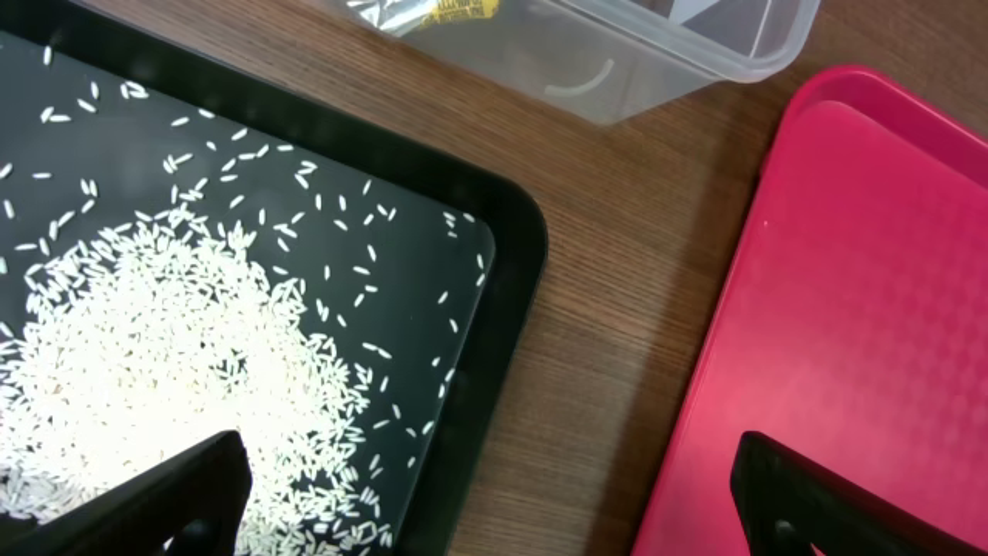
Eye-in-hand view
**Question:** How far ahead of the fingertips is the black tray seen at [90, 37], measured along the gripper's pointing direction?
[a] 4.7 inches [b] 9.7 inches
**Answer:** a

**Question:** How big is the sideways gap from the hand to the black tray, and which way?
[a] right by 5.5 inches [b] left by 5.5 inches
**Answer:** b

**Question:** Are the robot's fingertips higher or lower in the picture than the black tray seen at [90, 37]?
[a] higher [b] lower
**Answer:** b

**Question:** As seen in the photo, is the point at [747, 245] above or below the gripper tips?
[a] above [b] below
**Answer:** a

